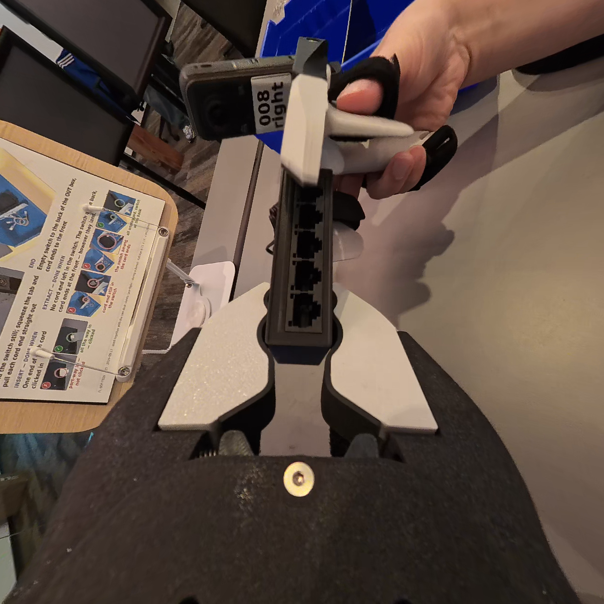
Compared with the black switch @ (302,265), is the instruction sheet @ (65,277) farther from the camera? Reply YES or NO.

YES.

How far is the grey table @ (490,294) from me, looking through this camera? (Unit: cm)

Roughly 22.6 cm.

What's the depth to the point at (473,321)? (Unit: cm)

Roughly 22.8 cm.

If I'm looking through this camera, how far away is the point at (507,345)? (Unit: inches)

Roughly 8.3 in.

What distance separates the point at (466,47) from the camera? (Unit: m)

Roughly 0.174 m.

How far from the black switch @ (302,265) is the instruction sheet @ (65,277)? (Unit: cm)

Roughly 35.2 cm.

